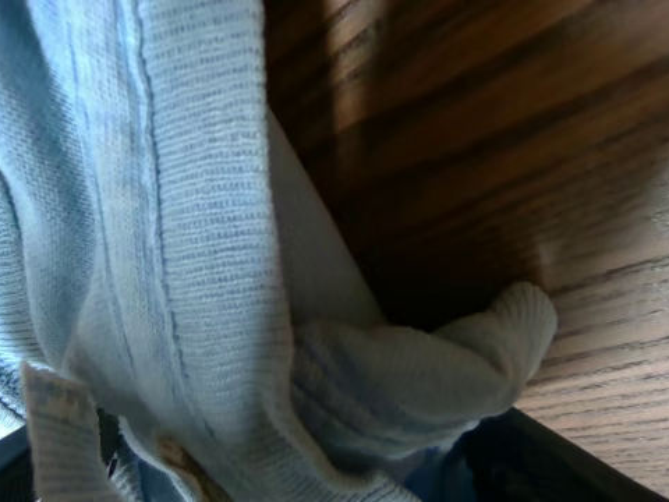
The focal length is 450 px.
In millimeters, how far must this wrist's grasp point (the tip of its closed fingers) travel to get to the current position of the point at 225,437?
25

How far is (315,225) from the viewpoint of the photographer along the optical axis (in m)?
0.071

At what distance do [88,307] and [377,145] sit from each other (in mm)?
54

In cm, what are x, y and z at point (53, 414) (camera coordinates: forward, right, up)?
(6.8, -4.5, -2.6)

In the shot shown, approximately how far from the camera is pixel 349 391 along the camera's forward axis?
0.227 ft

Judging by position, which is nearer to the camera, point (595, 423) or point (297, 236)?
point (297, 236)

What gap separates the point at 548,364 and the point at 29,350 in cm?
10.0

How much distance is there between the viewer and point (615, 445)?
9.6 cm

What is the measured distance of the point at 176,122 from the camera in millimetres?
60

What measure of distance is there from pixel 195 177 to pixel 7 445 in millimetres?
49

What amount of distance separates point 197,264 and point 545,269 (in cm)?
5.4

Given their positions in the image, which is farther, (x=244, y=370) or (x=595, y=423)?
(x=595, y=423)

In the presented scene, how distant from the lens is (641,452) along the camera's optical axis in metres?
0.095

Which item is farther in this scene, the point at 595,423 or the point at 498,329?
the point at 595,423

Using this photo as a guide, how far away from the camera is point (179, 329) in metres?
0.067

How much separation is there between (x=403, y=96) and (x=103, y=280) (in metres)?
0.054

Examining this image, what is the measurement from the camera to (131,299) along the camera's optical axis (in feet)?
0.224

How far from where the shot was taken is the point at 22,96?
64mm

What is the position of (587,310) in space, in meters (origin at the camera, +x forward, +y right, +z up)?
(0.077, 0.041, -0.010)

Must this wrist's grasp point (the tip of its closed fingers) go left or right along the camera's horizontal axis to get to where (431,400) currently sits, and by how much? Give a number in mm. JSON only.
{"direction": "right", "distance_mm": 24}

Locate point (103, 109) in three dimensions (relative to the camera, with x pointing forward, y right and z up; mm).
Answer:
(60, -32, 20)

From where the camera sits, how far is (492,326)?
0.240ft

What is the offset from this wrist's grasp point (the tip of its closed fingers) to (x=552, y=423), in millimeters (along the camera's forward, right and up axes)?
(2, 54, -1)

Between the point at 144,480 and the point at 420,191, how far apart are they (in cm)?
8.1
